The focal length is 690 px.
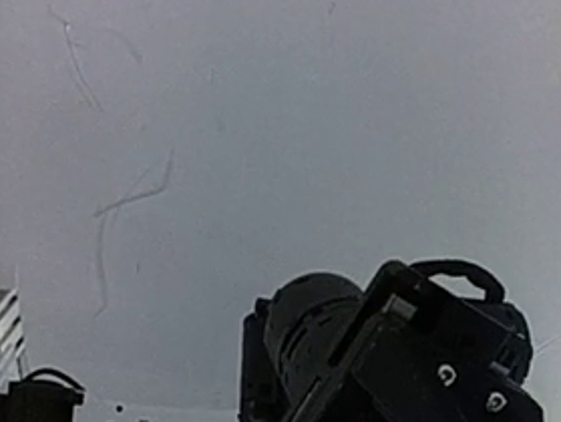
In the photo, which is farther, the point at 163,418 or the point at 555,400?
the point at 555,400

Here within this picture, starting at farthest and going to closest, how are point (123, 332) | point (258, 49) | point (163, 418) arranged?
point (123, 332), point (258, 49), point (163, 418)

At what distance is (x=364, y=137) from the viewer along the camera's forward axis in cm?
70.6

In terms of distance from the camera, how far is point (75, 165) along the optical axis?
28.47 inches

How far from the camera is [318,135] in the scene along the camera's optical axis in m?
0.708

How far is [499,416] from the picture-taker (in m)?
0.198

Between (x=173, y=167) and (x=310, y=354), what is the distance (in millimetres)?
499

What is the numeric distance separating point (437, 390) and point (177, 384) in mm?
669

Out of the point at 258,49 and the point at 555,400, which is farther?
the point at 555,400

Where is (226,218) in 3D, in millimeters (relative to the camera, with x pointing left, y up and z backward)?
(58, -7, -738)

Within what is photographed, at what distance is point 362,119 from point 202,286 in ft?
0.842

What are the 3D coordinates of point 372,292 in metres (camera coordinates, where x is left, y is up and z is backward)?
(-0.030, -0.027, -0.222)

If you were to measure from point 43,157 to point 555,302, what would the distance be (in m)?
0.609

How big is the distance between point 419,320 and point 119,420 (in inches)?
17.43

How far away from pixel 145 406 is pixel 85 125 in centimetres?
30.0

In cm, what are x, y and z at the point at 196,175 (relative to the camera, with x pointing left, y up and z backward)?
(9.0, 3.7, -72.4)

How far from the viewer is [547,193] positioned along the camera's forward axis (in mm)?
718

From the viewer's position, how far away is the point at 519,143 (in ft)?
2.301

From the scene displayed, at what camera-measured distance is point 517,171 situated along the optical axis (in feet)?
2.333

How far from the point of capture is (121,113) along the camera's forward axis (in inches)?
27.73

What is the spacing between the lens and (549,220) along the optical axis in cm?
72.7

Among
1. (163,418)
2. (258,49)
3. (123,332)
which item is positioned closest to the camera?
(163,418)
